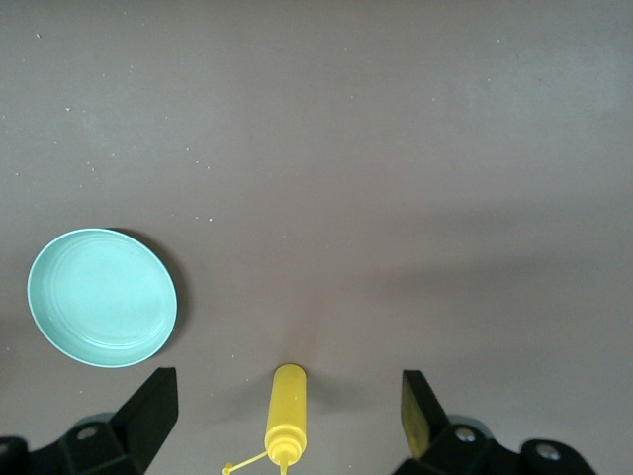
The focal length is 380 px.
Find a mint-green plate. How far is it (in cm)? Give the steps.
Position in the image: (102, 294)
Edge pixels: (28, 297), (175, 297)
Size in pixels = 175 − 28 = 147 px
True size ≈ 19.8 cm
Distance from the camera = focal length × true size ÷ size in pixels = 380 × 19.8 ÷ 147 = 51.2 cm
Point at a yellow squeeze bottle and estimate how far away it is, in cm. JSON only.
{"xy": [284, 440], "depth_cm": 40.7}
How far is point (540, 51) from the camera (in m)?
0.471
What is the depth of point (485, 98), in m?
0.482
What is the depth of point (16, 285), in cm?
53.4
